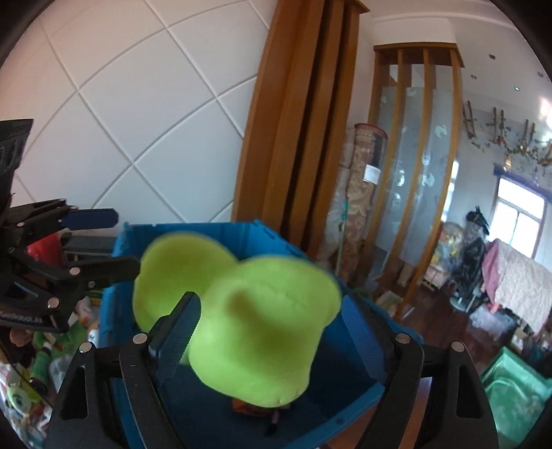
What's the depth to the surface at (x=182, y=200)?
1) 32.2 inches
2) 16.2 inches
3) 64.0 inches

1)

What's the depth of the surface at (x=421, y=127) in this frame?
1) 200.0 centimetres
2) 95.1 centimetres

2)

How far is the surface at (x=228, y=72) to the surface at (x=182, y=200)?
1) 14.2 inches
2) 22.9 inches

2)

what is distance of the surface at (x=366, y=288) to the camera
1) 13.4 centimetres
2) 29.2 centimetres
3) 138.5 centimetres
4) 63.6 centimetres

3)

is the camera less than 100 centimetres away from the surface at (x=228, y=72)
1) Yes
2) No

1)

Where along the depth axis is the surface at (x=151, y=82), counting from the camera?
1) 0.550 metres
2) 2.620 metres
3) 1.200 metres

1)

